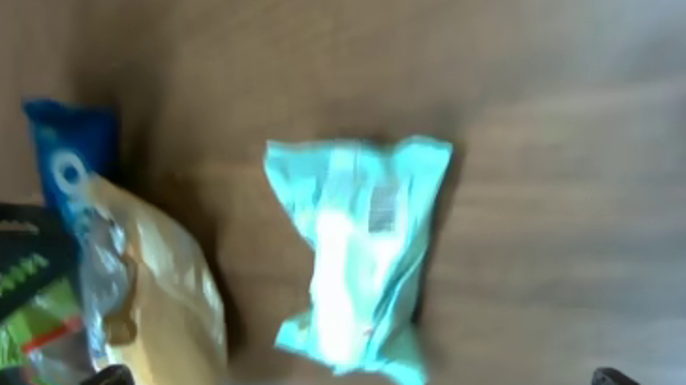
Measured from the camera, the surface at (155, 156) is 40 cm away.
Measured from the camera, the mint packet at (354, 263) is 27 cm away.
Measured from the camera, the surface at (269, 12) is 31 cm away.
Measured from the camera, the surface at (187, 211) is 40 cm away.
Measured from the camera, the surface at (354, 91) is 29 cm away.
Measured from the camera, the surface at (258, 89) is 33 cm away.
